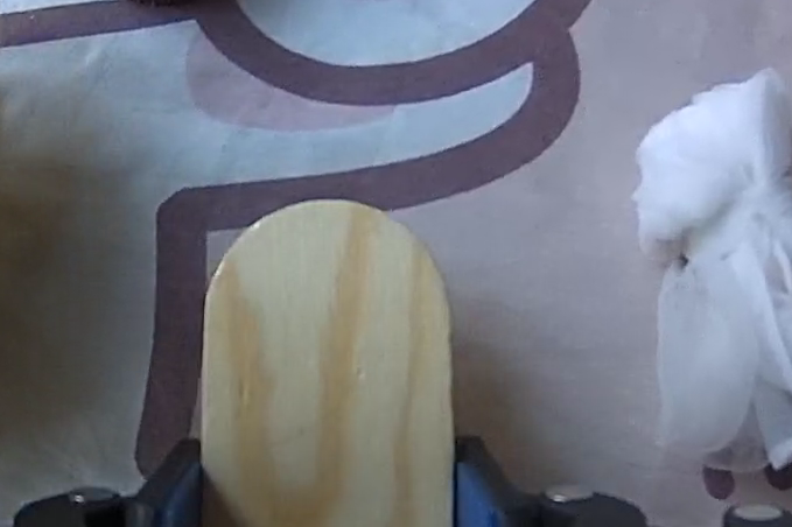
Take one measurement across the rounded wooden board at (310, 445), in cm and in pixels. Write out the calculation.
True span ≈ 3.7 cm
Edges: (201, 444), (451, 447)
Apparent span = sqrt((451 - 201)^2 + (447 - 444)^2) = 250 px
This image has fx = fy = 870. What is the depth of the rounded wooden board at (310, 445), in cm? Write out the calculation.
Distance = focal length * true span / apparent span = 870 * 3.7 / 250 = 12.9 cm
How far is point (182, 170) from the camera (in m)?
0.19
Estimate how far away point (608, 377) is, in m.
0.18
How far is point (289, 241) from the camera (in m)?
0.13
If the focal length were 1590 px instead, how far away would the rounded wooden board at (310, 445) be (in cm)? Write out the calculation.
Distance = focal length * true span / apparent span = 1590 * 3.7 / 250 = 23.5 cm
